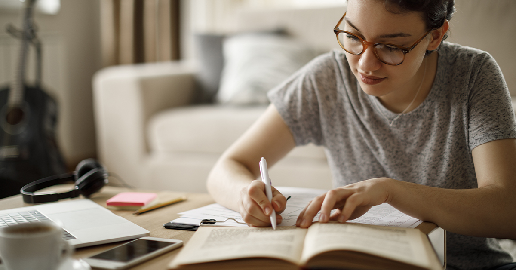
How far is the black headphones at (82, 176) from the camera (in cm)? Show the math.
Edge pixels: (25, 202), (103, 168)
Real size ≈ 18.7 cm
Size in the image = sqrt((103 - 25)^2 + (202 - 168)^2) = 85 px
Focal length ≈ 420 px
Distance from the camera = focal length * real size / size in the image = 420 * 18.7 / 85 = 92.4 cm
